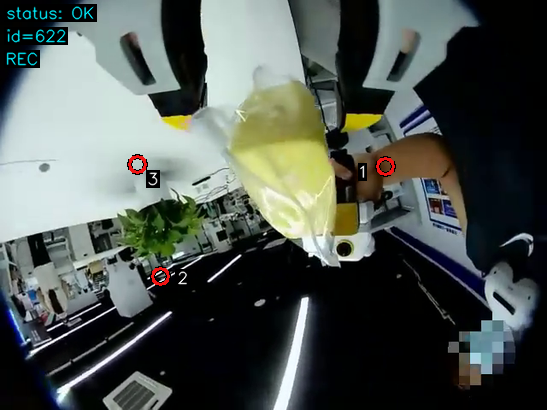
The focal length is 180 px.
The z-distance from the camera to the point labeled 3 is 0.462 m.
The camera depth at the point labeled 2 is 4.579 m.
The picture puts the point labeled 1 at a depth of 0.269 m.
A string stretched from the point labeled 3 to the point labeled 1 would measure 0.680 m.
